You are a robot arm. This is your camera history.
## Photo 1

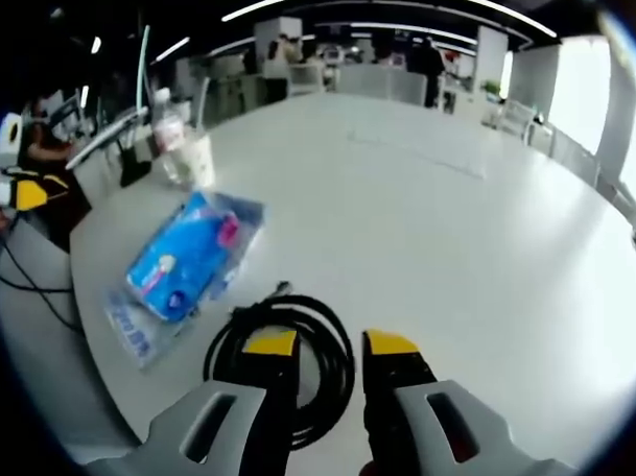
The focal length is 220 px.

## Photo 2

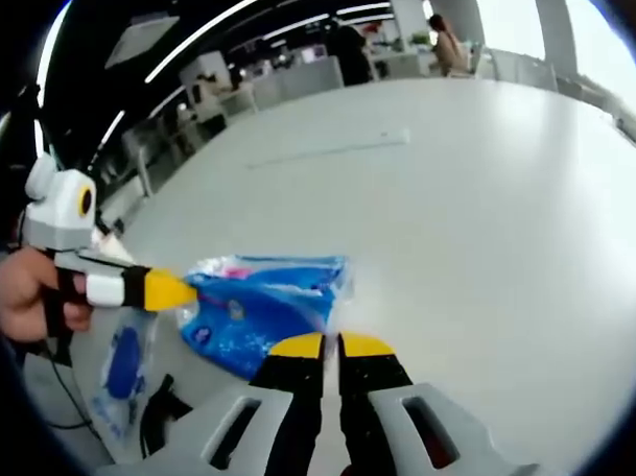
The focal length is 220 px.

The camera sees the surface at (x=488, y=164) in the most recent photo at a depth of 8 inches.
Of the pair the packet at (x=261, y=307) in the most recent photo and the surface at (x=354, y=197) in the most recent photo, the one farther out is the surface at (x=354, y=197) in the most recent photo.
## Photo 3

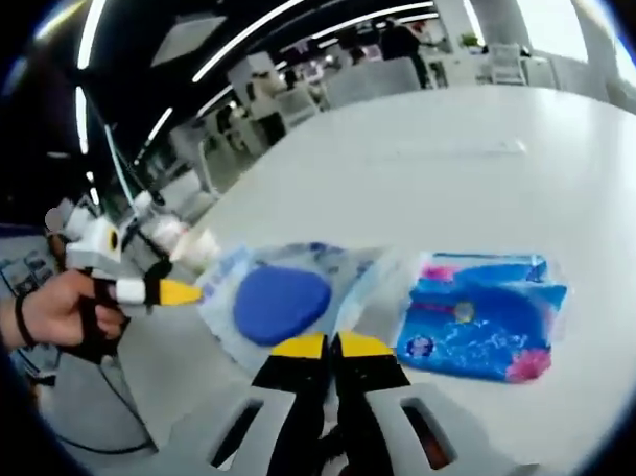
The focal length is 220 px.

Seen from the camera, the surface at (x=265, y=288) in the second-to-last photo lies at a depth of 6 inches.
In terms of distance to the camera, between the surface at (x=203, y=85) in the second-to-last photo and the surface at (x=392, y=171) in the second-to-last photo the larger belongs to the surface at (x=203, y=85) in the second-to-last photo.
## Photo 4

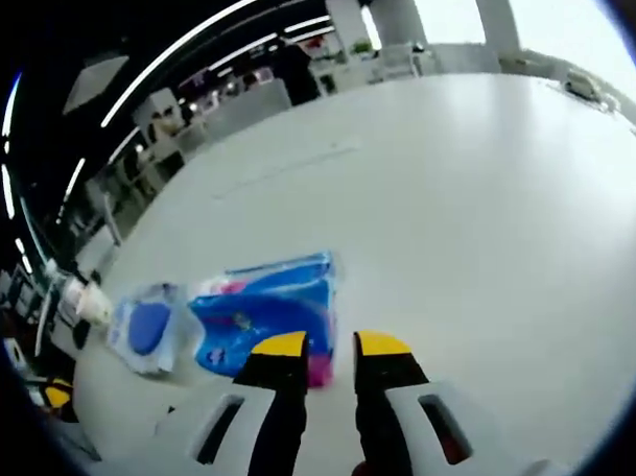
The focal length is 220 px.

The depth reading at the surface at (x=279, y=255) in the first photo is 9 inches.
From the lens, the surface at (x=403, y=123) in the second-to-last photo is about 18 inches away.
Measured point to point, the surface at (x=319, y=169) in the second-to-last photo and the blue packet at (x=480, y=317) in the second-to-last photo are 16 inches apart.
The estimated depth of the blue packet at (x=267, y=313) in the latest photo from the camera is 6 inches.
